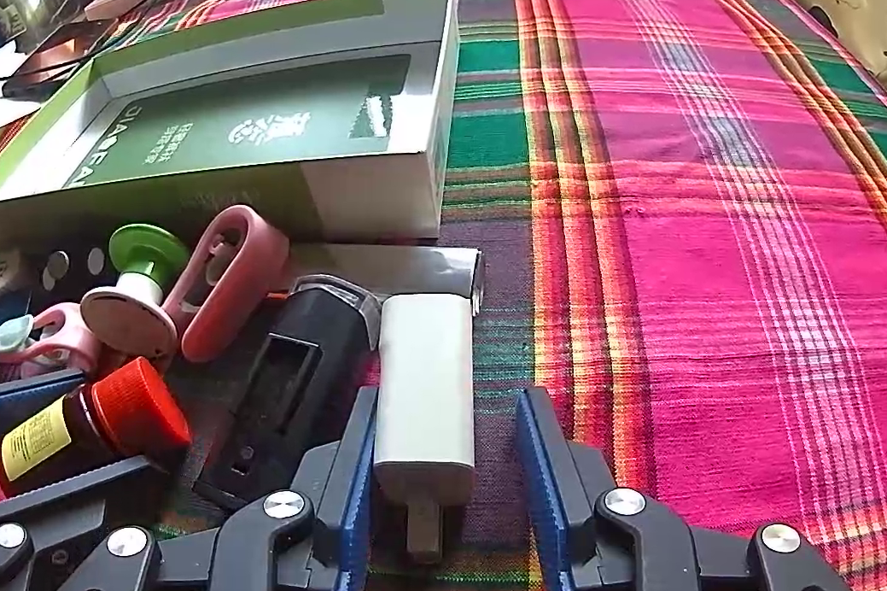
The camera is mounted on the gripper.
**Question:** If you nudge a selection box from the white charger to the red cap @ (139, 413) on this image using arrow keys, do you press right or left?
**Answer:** left

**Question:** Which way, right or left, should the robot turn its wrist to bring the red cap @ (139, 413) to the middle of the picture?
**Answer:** left

